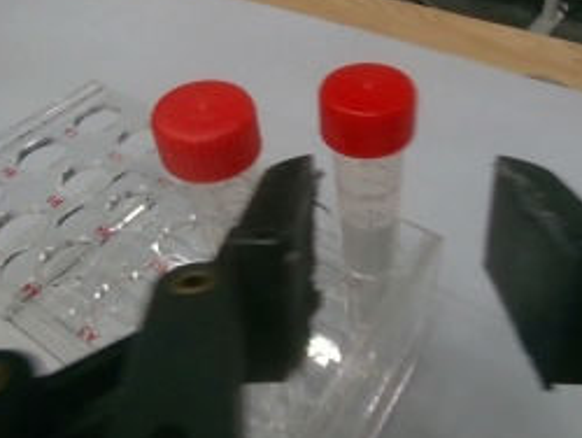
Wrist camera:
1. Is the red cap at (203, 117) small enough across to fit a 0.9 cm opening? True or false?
False.
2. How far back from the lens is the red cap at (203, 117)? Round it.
The depth is 10 cm.
